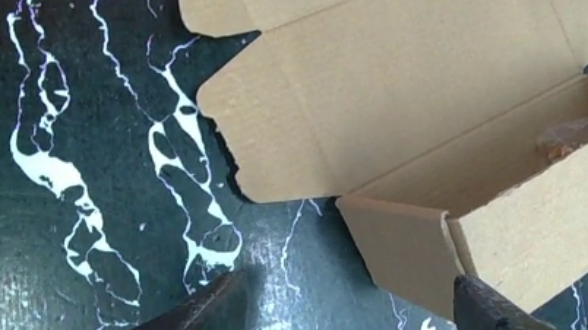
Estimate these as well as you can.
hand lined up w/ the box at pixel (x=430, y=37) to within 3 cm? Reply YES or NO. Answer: NO.
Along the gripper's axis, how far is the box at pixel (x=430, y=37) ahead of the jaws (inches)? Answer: Something like 7.5 in.
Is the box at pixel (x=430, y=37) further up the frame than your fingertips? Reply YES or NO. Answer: YES.
